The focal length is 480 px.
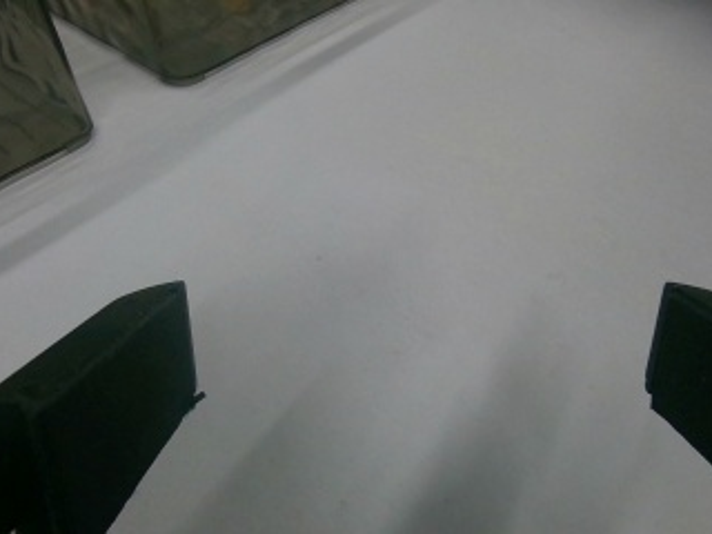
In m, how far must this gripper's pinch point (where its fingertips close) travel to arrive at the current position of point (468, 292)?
0.046

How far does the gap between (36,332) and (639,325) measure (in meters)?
0.178

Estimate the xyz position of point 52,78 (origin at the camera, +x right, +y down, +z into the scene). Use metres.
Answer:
(-0.096, -0.060, 0.156)

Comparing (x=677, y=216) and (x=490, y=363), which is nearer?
(x=490, y=363)

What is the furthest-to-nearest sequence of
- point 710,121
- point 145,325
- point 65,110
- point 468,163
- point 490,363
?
1. point 710,121
2. point 468,163
3. point 65,110
4. point 490,363
5. point 145,325

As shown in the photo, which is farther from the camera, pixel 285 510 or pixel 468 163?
pixel 468 163

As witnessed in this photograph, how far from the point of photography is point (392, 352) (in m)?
0.138

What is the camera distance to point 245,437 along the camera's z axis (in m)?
0.121

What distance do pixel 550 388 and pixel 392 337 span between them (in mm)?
47

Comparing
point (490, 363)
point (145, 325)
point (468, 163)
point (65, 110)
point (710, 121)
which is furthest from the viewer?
point (710, 121)

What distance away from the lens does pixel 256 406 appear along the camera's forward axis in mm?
126

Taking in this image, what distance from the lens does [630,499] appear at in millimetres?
118

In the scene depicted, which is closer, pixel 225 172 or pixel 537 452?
pixel 537 452

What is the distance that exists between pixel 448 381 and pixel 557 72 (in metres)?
0.184

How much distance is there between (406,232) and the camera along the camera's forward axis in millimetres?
166

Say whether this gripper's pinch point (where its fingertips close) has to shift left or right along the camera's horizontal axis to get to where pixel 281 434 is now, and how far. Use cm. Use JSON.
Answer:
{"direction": "left", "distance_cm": 3.3}

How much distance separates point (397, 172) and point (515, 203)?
0.046 metres

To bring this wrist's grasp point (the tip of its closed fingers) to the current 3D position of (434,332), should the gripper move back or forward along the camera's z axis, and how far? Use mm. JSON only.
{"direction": "forward", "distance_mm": 30}

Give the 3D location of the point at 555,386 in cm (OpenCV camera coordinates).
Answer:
(5.7, 3.4, 13.6)

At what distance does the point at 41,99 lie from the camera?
0.157 meters

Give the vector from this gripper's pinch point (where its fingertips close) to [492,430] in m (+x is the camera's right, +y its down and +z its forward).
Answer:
(0.022, 0.036, 0.014)

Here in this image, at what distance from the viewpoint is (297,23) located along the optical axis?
235 millimetres

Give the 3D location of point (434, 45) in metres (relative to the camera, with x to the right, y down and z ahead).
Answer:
(0.040, -0.112, 0.243)

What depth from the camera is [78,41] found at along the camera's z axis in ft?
0.707

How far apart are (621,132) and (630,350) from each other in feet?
0.384

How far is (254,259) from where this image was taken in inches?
6.05

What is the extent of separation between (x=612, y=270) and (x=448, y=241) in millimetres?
58
